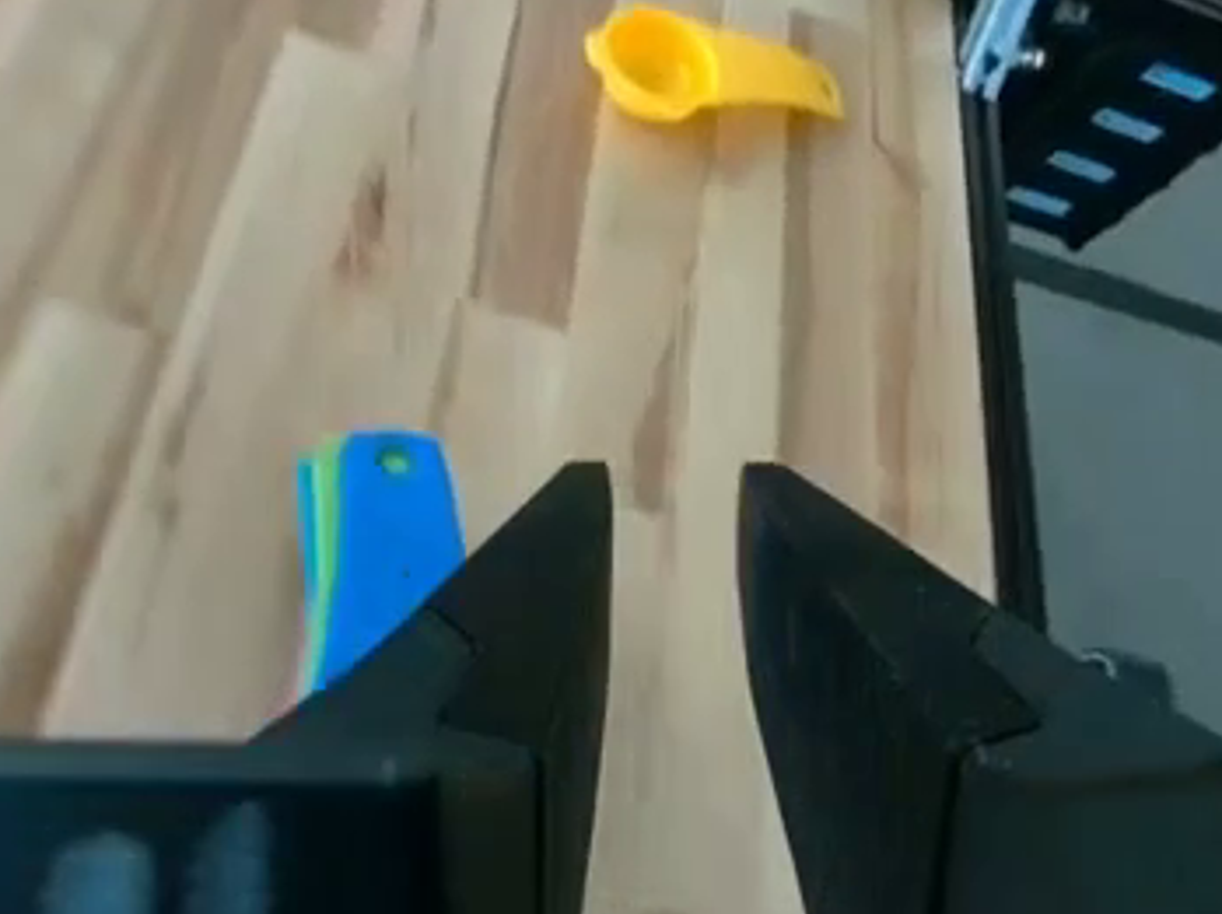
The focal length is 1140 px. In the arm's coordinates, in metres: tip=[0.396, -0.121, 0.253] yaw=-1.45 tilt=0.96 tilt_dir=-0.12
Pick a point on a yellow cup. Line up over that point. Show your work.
Yellow cup: at (674, 64)
Where the gripper would land: (334, 865)
Error right in the image ~ 0.106 m
Error up in the image ~ 0.321 m
Image right, in the arm's axes = (cos(yaw), sin(yaw)) = (cos(-1.45), sin(-1.45)) = (0.121, -0.993)
Image up, in the arm's axes = (-sin(yaw), cos(yaw)) = (0.993, 0.121)
Move = error right * image right + error up * image up = 0.106 * (0.121, -0.993) + 0.321 * (0.993, 0.121) = (0.332, -0.066) m
Goal = tip + move = (0.396, -0.121) + (0.332, -0.066) = (0.728, -0.187) m
Length of the move = sqrt(0.332**2 + (-0.066)**2) = 0.338 m
Already lined up (within 0.02 m)? 0.338 >= 0.02, so no
